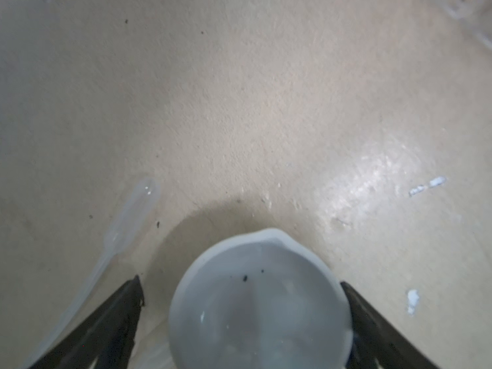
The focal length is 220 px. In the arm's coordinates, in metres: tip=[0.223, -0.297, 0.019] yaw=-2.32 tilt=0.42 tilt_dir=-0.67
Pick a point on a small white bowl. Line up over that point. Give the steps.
Small white bowl: pixel (259, 306)
Spot straight below the gripper: (236, 292)
Offset right in the image ≈ 0.010 m
Offset up in the image ≈ -0.005 m
Image right, in the arm's axes = (cos(yaw), sin(yaw)) = (cos(-2.32), sin(-2.32)) = (-0.681, -0.732)
Image up, in the arm's axes = (-sin(yaw), cos(yaw)) = (0.732, -0.681)
Move = offset right · image right + offset up · image up = 0.010 · (-0.681, -0.732) + (-0.005) · (0.732, -0.681) = (-0.010, -0.004) m
Target = tip + move = (0.223, -0.297) + (-0.010, -0.004) = (0.213, -0.301) m
Distance to move = √((-0.010)² + (-0.004)²) = 0.011 m
Lined up already (within 0.02 m)? 0.011 < 0.02, so yes
